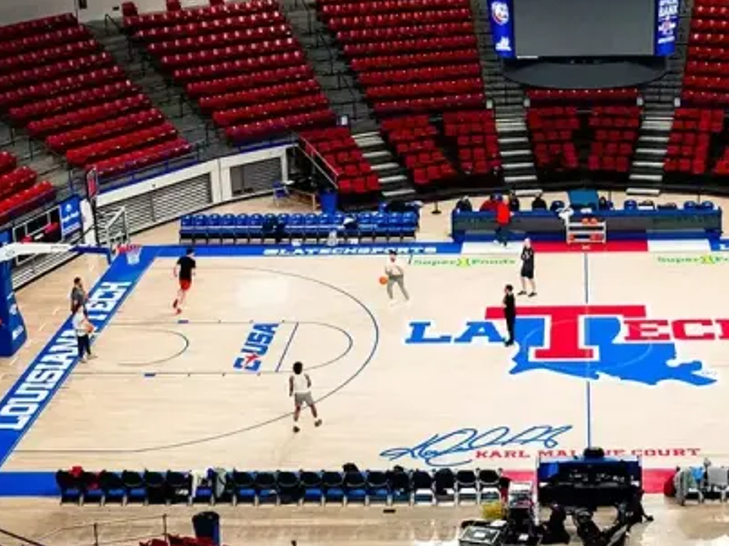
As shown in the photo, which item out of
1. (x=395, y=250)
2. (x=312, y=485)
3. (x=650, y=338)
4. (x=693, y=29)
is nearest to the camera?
(x=312, y=485)

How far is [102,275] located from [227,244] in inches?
101

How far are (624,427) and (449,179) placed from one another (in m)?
11.6

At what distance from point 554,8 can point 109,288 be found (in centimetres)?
1362

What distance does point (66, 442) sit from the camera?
2196cm

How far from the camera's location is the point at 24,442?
22.0 metres

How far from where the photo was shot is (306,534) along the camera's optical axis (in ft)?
62.4

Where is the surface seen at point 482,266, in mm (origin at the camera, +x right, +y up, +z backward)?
(2155, 114, -27883)

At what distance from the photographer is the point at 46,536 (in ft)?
64.1

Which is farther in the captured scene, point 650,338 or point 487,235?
point 487,235

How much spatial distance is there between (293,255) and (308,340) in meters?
4.41

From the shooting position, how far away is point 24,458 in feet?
70.8

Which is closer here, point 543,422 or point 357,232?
point 543,422

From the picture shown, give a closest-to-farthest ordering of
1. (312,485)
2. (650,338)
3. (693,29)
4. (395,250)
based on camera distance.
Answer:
(312,485)
(650,338)
(395,250)
(693,29)

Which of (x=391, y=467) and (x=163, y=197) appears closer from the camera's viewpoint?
(x=391, y=467)

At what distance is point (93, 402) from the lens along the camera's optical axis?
23.2m

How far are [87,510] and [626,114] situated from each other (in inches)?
660

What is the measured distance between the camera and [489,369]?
23375 mm

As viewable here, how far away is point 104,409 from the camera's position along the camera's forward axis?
22.9 meters

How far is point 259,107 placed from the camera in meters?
32.8

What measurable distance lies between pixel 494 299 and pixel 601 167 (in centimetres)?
666

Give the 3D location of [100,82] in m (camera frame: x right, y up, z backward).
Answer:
(-5.34, 3.93, -32.09)

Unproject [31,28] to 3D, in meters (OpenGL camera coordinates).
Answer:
(-6.80, 5.09, -32.55)
